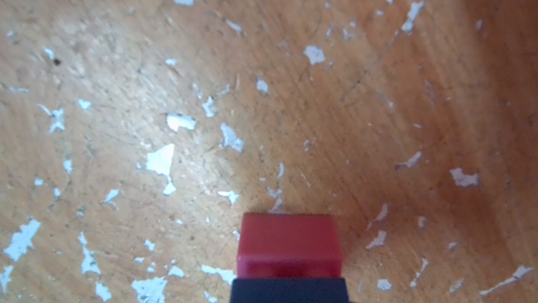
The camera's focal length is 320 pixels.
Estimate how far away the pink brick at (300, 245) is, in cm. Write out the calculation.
Physical size ≈ 3.1 cm
Endpoints: (238, 245), (340, 245)
Apparent size = 340 − 238 = 102 px
Distance = focal length × physical size / apparent size = 320 × 3.1 / 102 = 9.7 cm
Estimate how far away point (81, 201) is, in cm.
10.5
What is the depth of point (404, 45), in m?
0.089
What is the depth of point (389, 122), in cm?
9.8
